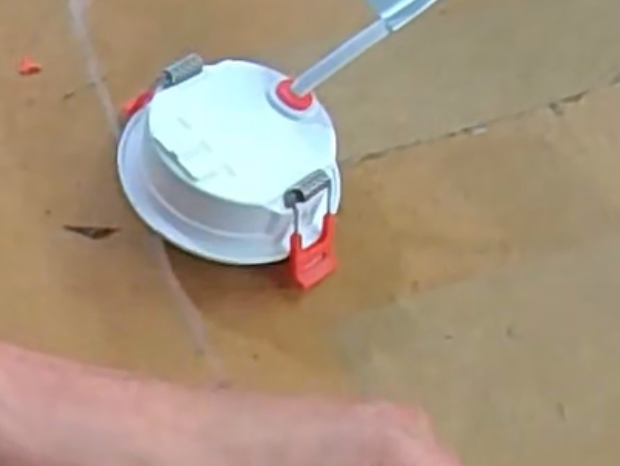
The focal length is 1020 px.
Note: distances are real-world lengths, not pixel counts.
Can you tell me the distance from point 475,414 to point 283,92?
116mm

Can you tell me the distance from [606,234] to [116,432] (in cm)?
20.3

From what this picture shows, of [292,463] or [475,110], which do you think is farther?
[475,110]

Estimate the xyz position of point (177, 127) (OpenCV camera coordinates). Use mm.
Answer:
(-41, -32, 312)

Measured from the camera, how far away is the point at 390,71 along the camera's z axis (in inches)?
14.65

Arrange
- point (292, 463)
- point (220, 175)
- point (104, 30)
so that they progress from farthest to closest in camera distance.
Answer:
point (104, 30) > point (220, 175) > point (292, 463)

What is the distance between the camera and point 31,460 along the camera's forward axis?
205 mm

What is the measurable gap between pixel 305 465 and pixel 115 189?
14.5 centimetres

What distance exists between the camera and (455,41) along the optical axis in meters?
0.379

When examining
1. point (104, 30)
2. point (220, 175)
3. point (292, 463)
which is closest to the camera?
point (292, 463)

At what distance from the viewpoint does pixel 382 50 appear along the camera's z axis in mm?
376

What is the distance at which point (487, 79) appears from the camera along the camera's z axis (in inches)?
14.69

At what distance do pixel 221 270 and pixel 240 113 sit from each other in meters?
0.050

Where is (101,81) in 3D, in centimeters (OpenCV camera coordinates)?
(-7.4, -5.4, 35.6)

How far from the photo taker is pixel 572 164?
363 millimetres

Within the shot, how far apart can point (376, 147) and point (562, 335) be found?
8.8 cm

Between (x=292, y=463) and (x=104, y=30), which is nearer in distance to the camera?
(x=292, y=463)

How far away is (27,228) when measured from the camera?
0.329 meters

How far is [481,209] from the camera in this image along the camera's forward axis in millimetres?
348

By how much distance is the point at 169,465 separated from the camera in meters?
0.207

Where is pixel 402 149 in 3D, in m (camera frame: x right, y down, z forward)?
(0.032, -0.029, 0.357)

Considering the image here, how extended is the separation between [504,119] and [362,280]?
0.277ft

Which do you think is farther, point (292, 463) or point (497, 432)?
point (497, 432)
